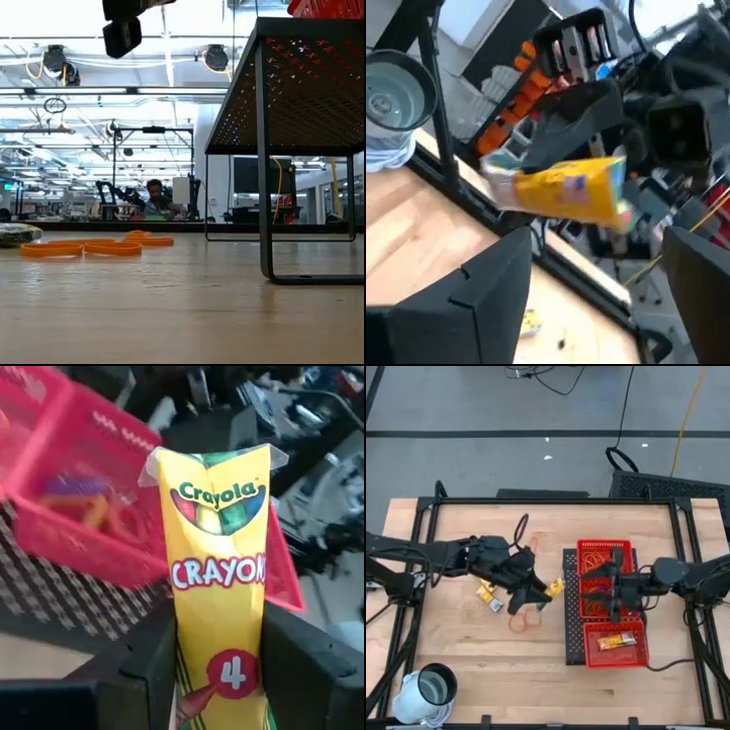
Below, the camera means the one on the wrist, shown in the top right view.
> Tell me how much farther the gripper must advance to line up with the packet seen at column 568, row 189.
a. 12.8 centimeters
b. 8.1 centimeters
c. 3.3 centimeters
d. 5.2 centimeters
d
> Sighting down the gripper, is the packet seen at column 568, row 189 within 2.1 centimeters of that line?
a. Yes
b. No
a
